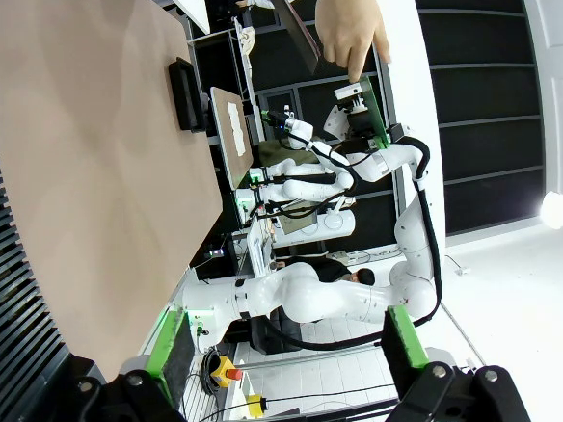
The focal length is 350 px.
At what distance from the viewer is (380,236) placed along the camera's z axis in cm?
522.2

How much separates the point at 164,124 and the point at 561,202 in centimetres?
304.3

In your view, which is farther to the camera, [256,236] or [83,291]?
[256,236]

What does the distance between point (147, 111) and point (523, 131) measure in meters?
5.771

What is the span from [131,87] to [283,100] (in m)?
4.357

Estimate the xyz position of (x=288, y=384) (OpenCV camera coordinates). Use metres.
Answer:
(0.065, 1.719, 3.161)

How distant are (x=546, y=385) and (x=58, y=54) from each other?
3564mm

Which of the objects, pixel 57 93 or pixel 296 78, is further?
pixel 296 78

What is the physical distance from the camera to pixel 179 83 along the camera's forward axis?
767 mm

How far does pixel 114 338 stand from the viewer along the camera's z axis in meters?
0.368

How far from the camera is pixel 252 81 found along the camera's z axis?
457.2 cm

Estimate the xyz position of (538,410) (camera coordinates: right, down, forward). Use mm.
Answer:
(2089, 1624, 1935)

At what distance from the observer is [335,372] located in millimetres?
3195

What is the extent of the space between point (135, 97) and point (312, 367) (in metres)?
3.362

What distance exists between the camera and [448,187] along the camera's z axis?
15.781 ft

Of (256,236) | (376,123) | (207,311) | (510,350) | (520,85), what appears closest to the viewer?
(376,123)

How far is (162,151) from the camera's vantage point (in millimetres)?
649

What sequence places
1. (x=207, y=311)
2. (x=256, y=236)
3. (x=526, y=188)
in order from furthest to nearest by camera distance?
(x=526, y=188) → (x=256, y=236) → (x=207, y=311)

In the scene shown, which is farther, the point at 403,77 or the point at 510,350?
the point at 403,77

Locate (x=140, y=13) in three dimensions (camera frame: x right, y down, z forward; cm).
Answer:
(-29.2, -40.9, 59.9)

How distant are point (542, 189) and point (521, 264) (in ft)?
6.080

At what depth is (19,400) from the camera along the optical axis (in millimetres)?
173

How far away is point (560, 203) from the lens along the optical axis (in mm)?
2275
